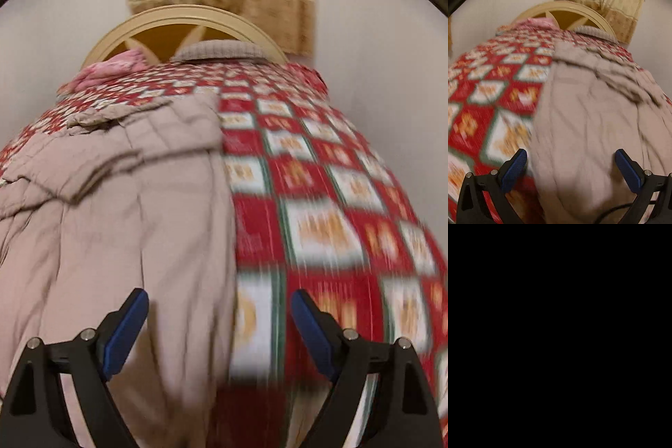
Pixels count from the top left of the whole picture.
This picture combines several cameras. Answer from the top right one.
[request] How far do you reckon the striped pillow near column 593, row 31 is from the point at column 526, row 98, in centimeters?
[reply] 144.0 centimeters
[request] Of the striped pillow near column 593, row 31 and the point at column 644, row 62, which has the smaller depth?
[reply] the striped pillow near column 593, row 31
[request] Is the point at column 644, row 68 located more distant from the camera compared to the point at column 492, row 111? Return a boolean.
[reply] true
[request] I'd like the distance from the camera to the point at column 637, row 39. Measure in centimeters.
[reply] 114.6 centimeters
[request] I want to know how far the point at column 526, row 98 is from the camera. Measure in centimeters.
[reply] 17.6 centimeters
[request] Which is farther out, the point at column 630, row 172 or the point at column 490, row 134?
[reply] the point at column 490, row 134
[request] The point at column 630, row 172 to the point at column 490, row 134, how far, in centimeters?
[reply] 16.7 centimeters
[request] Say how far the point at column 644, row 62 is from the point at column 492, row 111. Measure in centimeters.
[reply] 222.0 centimeters
